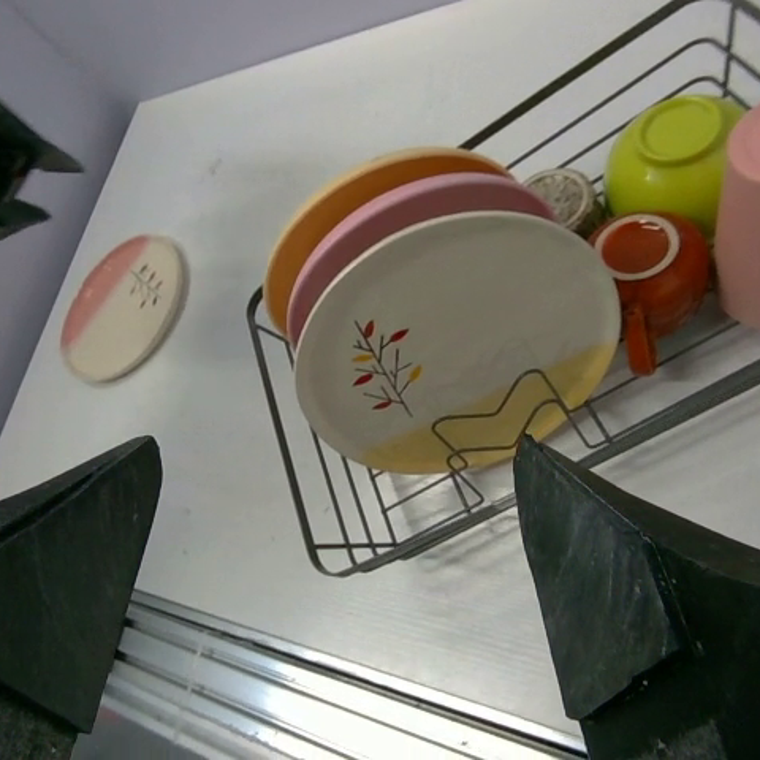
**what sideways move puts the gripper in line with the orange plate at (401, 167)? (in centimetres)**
About 3.0 centimetres right.

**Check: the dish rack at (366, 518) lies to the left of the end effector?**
nope

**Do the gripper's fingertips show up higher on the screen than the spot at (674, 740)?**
Yep.

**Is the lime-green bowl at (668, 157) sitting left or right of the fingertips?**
Confirmed: right.

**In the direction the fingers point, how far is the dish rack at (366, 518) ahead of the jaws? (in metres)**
Estimated 0.158 metres.

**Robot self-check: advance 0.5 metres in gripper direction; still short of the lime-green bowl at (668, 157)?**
nope

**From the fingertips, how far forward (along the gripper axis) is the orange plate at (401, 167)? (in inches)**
That'd be 9.7 inches.

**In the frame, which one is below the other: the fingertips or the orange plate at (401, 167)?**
In the frame, the fingertips are below the orange plate at (401, 167).

